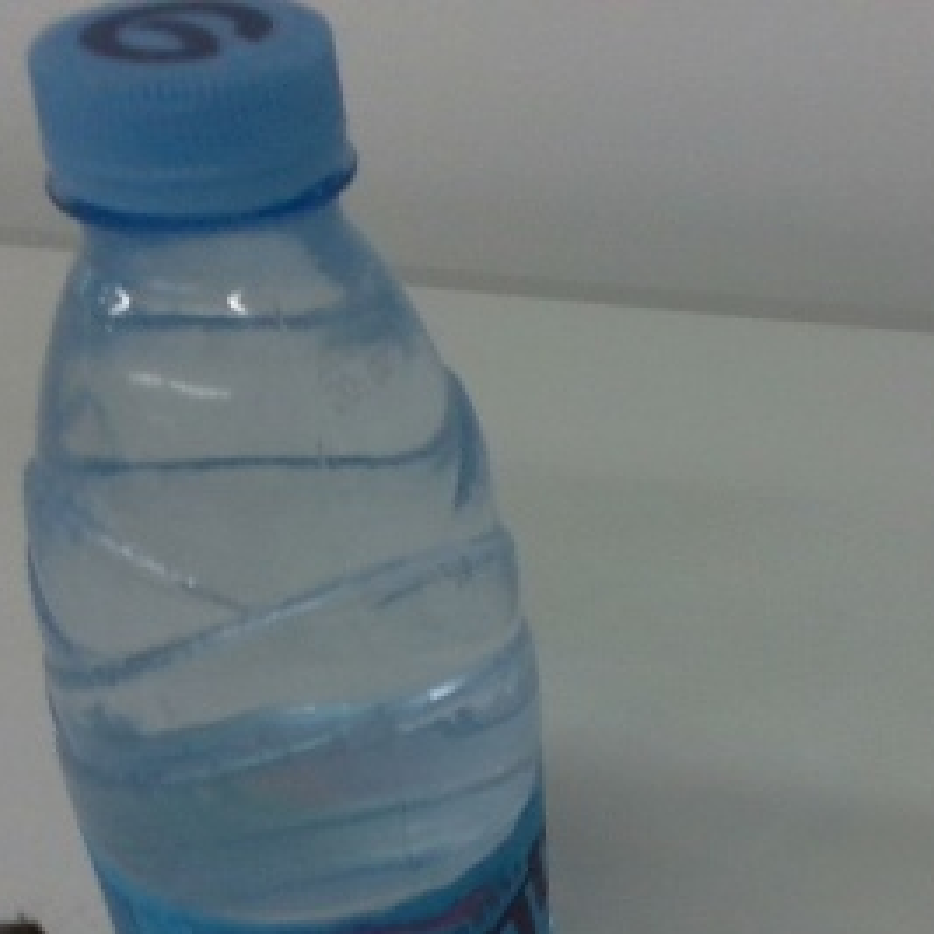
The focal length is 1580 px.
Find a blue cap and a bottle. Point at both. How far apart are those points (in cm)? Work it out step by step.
Blue cap: pixel (187, 89), depth ≈ 15.5 cm
Bottle: pixel (271, 557), depth ≈ 18.1 cm
Difference across the image ≈ 4.4 cm
Depth difference = 18.1 − 15.5 = 2.6 cm
Straight-line distance = √(difference across the image² + depth difference²) = √(4.4² + 2.6²) = 5.1 cm
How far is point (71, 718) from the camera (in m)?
0.19
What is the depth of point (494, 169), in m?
0.52
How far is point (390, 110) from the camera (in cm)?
51.2
